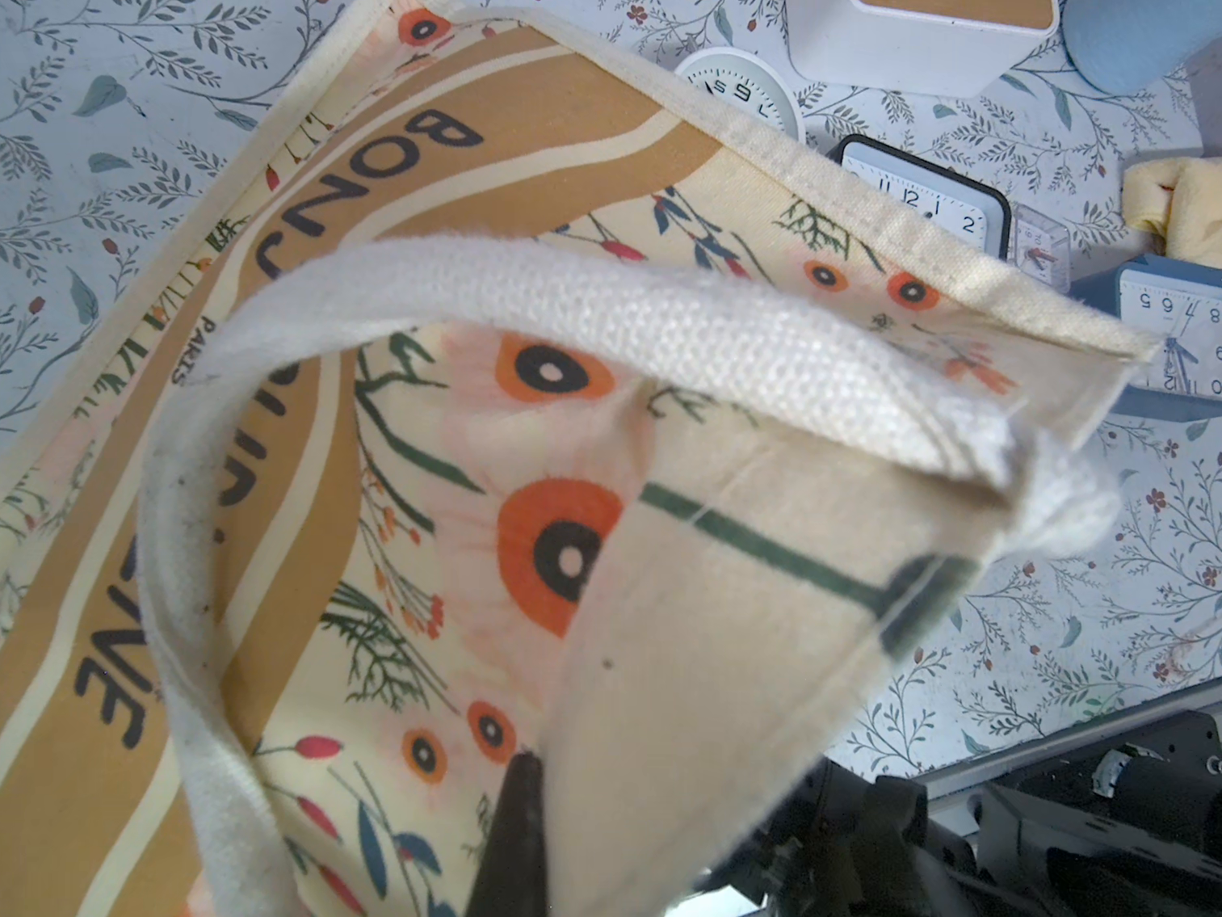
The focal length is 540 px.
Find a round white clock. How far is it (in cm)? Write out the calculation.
Location: (727, 71)
Edges: (693, 53), (797, 109)
Size in the image = √((797 − 693)² + (109 − 53)²) = 118 px
True size ≈ 7.7 cm
Depth = focal length × true size / size in the image = 540 × 7.7 / 118 = 35.2 cm
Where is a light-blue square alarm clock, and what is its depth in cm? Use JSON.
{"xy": [1169, 297], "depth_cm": 41.3}
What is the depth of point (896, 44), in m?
0.38
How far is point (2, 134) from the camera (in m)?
0.31
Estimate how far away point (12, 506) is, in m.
0.26
